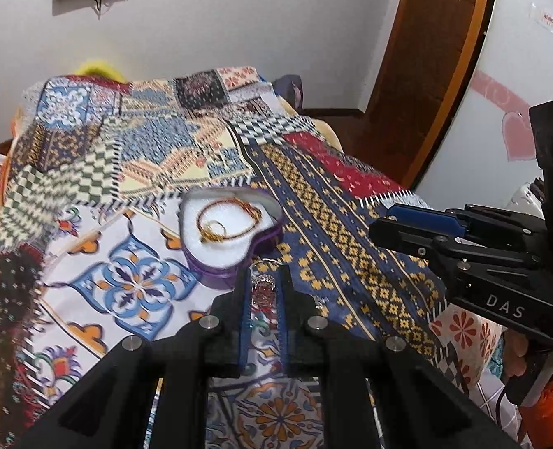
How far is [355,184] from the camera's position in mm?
326

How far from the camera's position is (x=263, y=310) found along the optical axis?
7.95 inches

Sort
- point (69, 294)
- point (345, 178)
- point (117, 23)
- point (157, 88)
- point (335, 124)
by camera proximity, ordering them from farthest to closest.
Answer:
1. point (335, 124)
2. point (117, 23)
3. point (157, 88)
4. point (345, 178)
5. point (69, 294)

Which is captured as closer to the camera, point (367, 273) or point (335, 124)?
point (367, 273)

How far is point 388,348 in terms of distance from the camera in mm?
68

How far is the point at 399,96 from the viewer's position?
5.373 ft

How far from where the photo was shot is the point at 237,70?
68.9 cm

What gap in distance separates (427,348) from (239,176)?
283 millimetres

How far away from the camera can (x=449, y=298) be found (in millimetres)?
95

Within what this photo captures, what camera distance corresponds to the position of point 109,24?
737 mm

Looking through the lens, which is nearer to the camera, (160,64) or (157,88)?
(157,88)

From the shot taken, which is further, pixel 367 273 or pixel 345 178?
pixel 345 178

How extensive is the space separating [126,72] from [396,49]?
6.324 feet

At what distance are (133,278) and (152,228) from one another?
6.4 cm

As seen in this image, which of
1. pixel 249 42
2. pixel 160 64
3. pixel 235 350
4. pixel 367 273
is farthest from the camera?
pixel 249 42

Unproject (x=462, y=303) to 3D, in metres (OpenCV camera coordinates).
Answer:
(0.086, 0.038, 0.090)

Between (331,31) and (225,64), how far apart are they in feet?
2.662

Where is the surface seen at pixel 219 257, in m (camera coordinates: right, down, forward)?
(-0.046, 0.027, 0.201)

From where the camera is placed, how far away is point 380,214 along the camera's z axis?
291 millimetres

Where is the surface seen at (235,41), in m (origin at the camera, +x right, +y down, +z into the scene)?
(-0.225, -1.054, 1.172)

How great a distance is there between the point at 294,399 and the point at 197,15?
1.520 meters

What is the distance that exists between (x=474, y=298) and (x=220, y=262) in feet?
0.576

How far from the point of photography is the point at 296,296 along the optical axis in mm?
100
